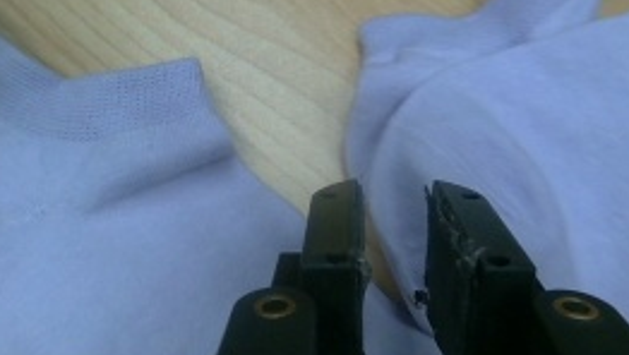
In terms of distance to the camera, which is greater: the surface at <298, 245> or the surface at <344, 85>? -> The surface at <344, 85>.
In the actual world, the surface at <584, 341> is how far from the surface at <174, 313>? -> Roughly 89 mm.
How far is the surface at <512, 157> from where the picture was taken? -> Roughly 130 mm.
How far from the camera would you say the surface at <474, 89> is? -> Roughly 140 mm.
How far are the surface at <344, 85> and the surface at <298, 245> from each other? -> Roughly 51 mm.
Not the pixel distance, the real one: how far is the surface at <512, 157> from the surface at <150, 344>? -> Roughly 98 mm.
